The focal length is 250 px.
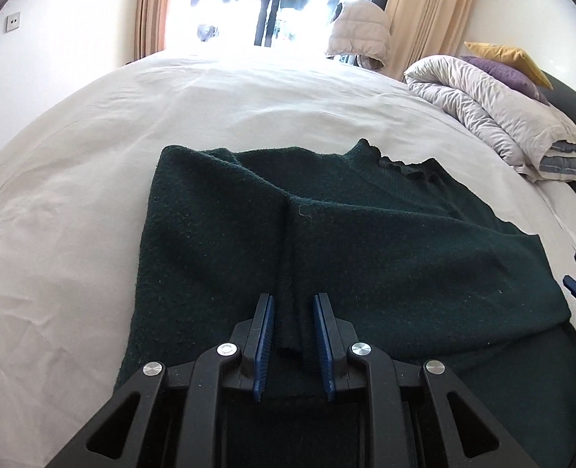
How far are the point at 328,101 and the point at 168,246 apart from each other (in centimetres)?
39.3

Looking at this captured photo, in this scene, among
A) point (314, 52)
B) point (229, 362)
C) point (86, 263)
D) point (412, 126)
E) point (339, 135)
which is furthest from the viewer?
point (314, 52)

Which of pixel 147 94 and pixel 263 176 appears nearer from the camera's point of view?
pixel 263 176

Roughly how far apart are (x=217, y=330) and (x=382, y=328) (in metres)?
0.08

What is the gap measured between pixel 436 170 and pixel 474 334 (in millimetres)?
206

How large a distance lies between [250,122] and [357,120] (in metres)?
0.18

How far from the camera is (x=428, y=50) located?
1.52 m

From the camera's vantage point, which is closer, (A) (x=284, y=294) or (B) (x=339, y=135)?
(A) (x=284, y=294)

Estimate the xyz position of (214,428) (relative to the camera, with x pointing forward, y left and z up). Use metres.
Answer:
(0.043, 0.017, -0.045)

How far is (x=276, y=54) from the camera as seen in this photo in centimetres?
80.6

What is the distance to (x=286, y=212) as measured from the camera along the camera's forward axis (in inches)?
5.90

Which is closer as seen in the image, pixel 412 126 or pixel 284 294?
pixel 284 294

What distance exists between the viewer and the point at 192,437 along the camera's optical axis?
39 millimetres

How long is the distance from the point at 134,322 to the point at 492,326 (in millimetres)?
225

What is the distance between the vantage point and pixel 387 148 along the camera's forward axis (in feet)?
0.97

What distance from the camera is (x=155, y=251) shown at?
0.11m

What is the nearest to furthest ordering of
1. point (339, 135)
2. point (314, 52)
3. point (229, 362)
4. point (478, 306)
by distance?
point (229, 362)
point (478, 306)
point (339, 135)
point (314, 52)

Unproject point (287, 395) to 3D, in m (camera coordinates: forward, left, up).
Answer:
(0.090, 0.000, -0.069)

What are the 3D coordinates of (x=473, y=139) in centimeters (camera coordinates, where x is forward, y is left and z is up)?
(63.8, -65.1, 33.9)

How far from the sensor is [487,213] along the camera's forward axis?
231mm

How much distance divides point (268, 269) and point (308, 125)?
0.727ft

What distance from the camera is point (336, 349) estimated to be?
77 mm

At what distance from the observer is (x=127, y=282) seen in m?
0.11
